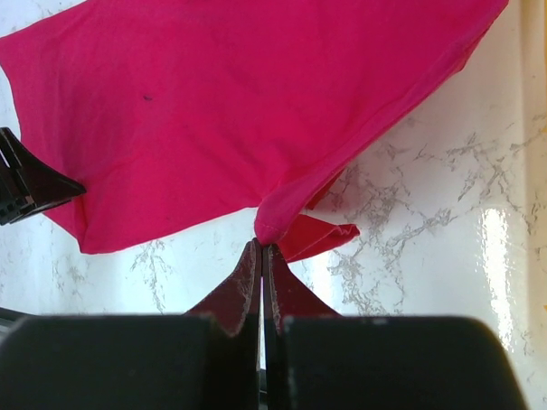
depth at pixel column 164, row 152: 418 millimetres
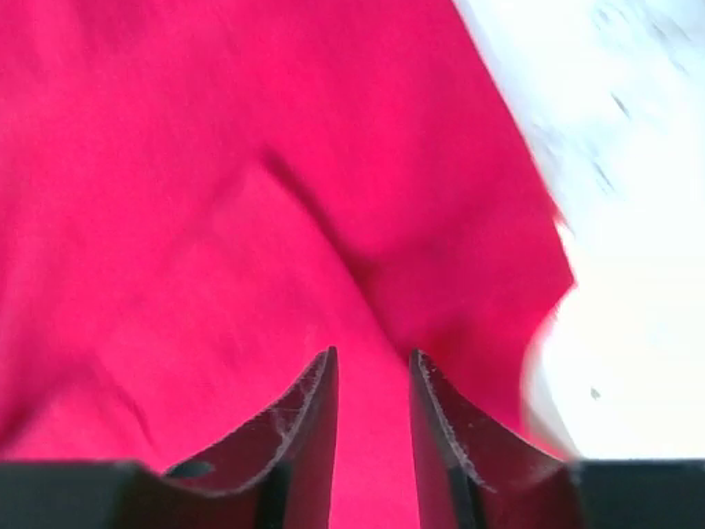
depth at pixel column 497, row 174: 175 millimetres
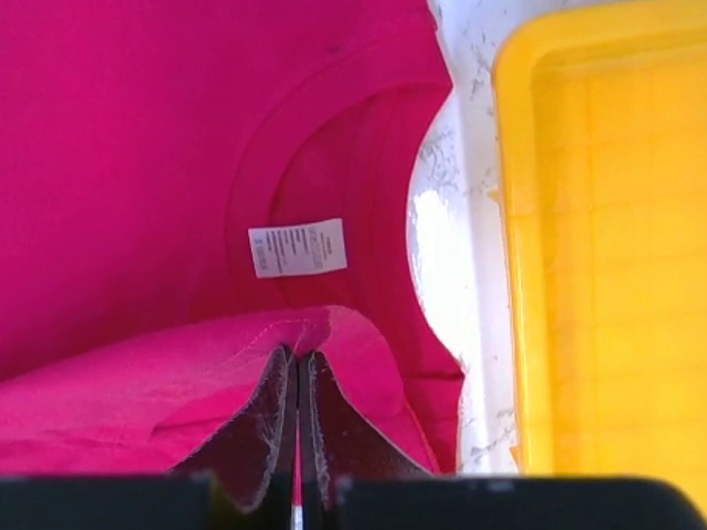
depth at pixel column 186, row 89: 261 millimetres
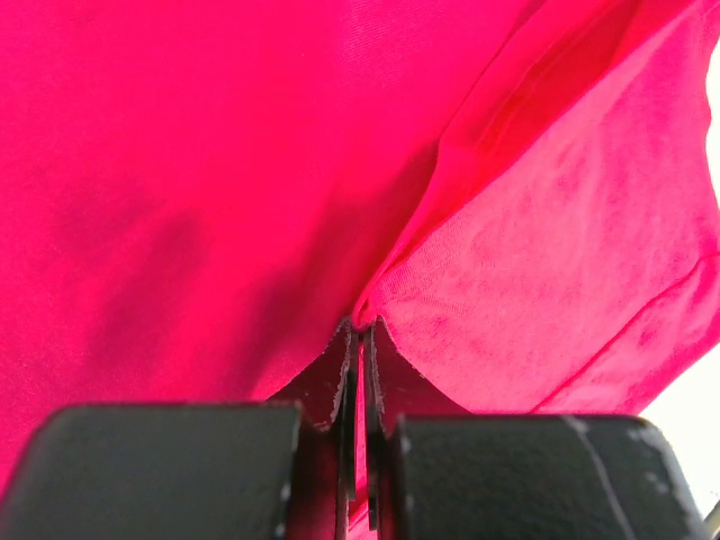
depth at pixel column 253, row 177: 125 millimetres
